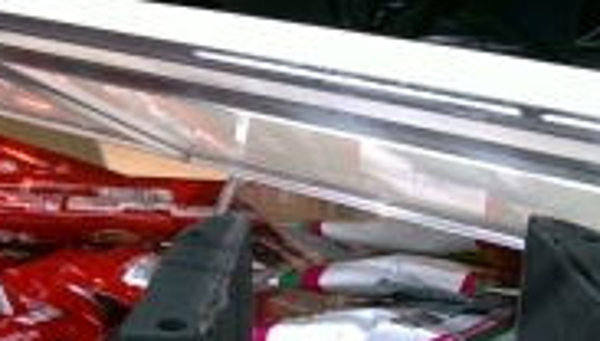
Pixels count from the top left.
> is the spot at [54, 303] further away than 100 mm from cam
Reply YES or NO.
YES
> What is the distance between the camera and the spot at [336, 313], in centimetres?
17.0 cm
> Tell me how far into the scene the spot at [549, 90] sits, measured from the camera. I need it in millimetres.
183 mm
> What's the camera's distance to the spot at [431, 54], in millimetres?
204 mm
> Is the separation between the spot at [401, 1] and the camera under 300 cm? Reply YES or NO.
YES
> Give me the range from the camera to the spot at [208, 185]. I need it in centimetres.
21.6 cm
